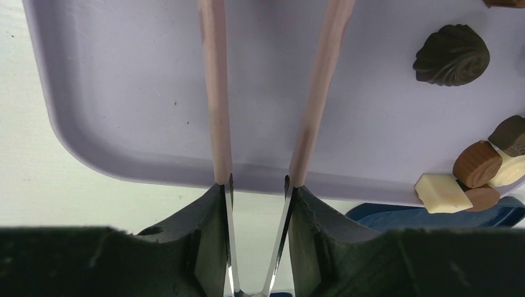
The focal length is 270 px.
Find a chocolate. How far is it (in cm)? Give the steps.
Pixel: (452, 57)
Endpoints: (451, 25), (451, 85)
Size in the image = 85 − 25 = 60 px
Real size ≈ 2.7 cm
Depth = focal length × real size ÷ size in the image = 270 × 2.7 ÷ 60 = 12.2 cm
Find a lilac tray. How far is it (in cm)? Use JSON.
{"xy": [119, 52], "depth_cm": 10.8}
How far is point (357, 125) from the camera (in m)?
0.154
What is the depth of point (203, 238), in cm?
7.0
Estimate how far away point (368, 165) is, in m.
0.179
